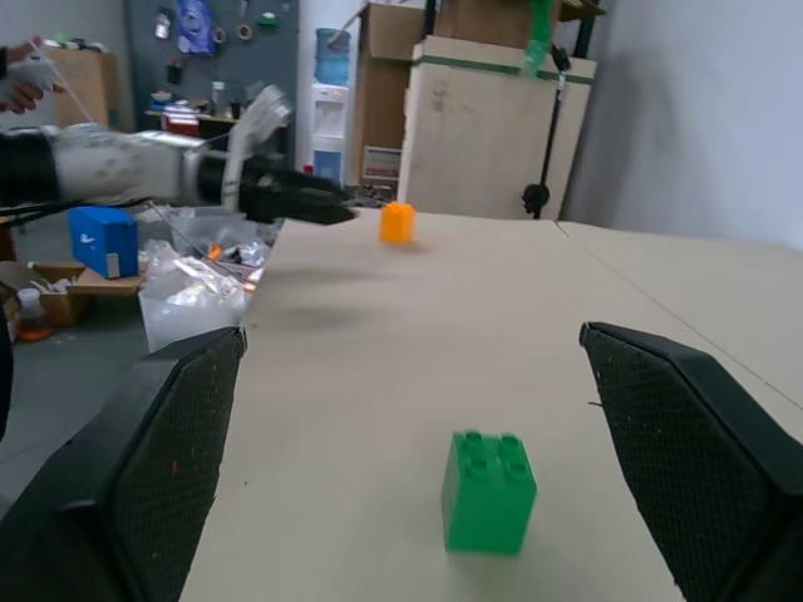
**Question:** If a point cloud filter discards everything nearer than a cutoff distance, which of the orange-yellow cube at (397, 213) or the green cube at (489, 492) could survive while the other is cut?
**Answer:** the orange-yellow cube

**Question:** A laser rangefinder at the camera fires one pulse that strikes both the orange-yellow cube at (397, 213) and the green cube at (489, 492). Does the reflection off the orange-yellow cube at (397, 213) come back later?
**Answer:** yes

